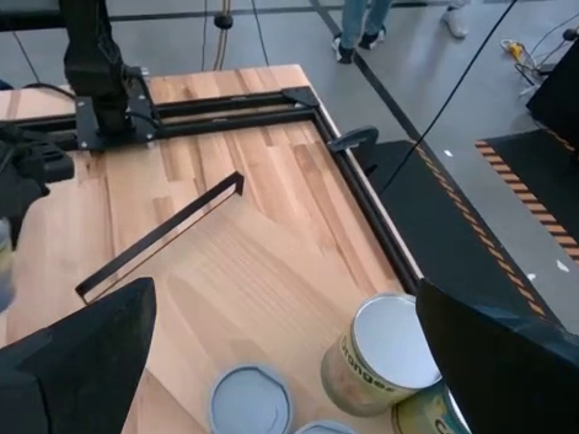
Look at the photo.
Check whether the yellow-green labelled can seen at (379,368) lies right of the TCP. Yes or no? -> yes
How far ahead along the tool axis is the yellow-green labelled can seen at (379,368) from the TCP? (Unit: m) No need to be exact. -> 0.11
